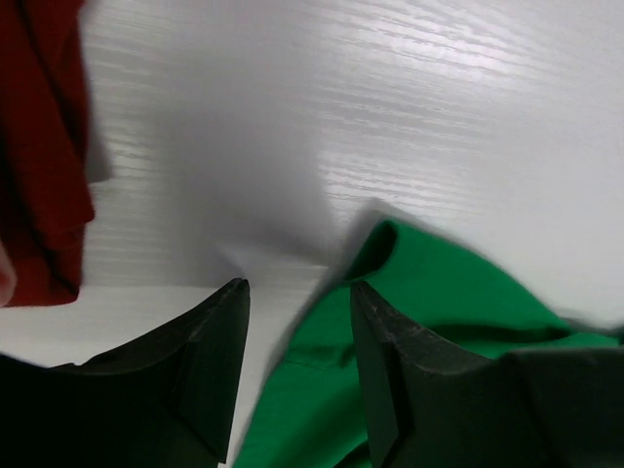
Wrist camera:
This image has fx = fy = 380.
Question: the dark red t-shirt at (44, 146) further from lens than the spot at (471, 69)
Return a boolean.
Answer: false

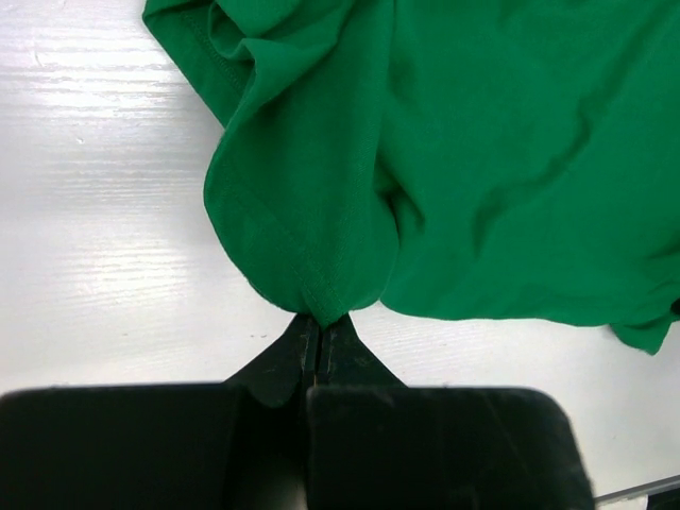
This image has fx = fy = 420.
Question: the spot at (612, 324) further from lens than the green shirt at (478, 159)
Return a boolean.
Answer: true

